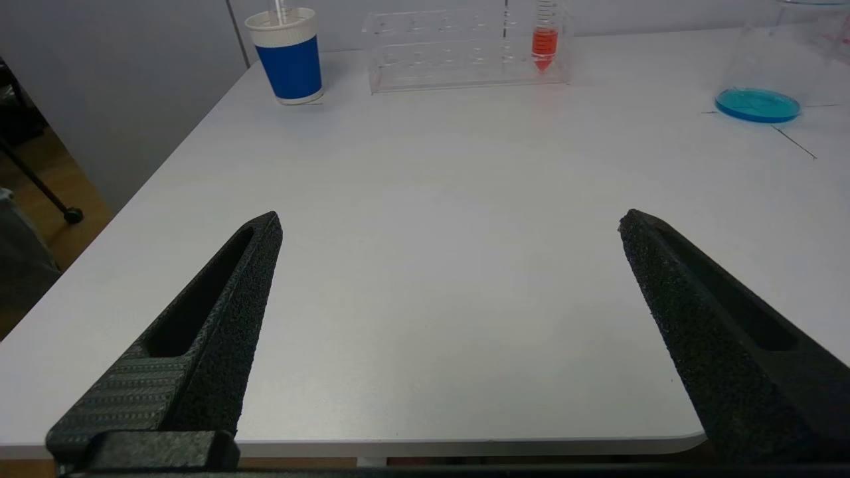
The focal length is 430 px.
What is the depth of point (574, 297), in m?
0.263
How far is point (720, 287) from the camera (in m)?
0.087
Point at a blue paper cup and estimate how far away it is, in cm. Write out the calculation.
Location: (284, 40)
Endpoints: (260, 60), (318, 53)
Apparent size = √((318 − 260)² + (60 − 53)²) = 58 px
True size ≈ 6.5 cm
Depth = focal length × true size / apparent size = 430 × 6.5 / 58 = 48.2 cm
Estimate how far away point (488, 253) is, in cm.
29.8
